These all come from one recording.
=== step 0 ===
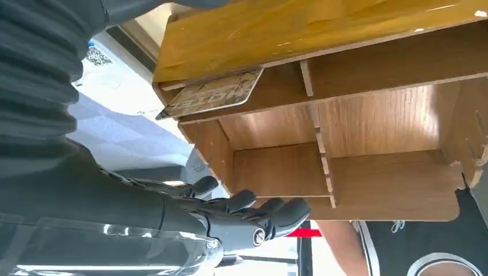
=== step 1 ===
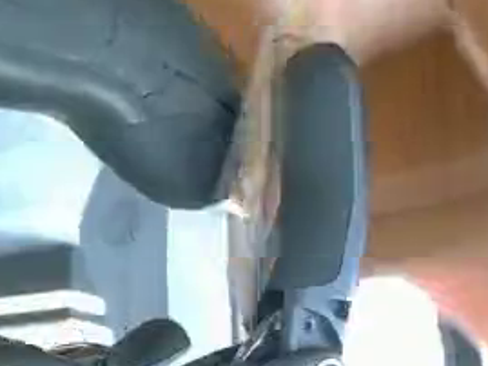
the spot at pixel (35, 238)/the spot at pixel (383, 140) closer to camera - The spot at pixel (383, 140)
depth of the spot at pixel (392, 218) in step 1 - 238 mm
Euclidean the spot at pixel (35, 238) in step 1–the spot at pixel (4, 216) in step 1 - 281 mm
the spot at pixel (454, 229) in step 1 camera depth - 228 mm
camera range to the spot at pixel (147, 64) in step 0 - 227 mm
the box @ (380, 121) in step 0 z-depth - 207 mm
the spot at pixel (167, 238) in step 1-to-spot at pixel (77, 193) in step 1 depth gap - 1480 mm
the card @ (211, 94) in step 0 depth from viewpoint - 135 mm
